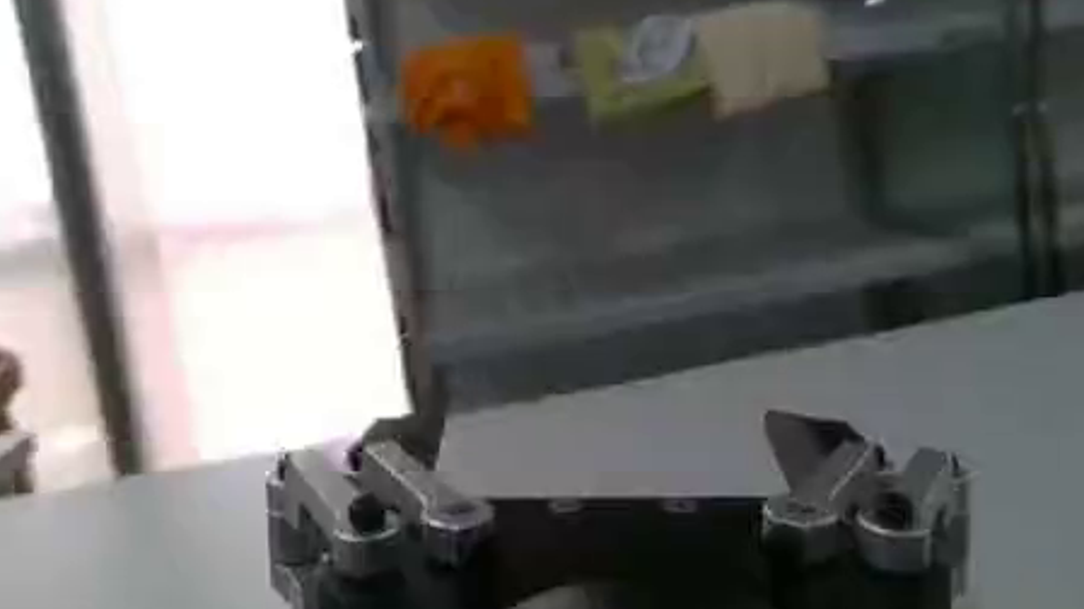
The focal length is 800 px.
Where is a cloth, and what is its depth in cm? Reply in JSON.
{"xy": [761, 39], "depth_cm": 121.3}
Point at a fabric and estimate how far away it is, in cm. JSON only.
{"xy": [467, 97], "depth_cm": 113.4}
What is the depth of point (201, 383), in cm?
173.7
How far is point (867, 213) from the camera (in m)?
1.62
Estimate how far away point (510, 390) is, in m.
1.55
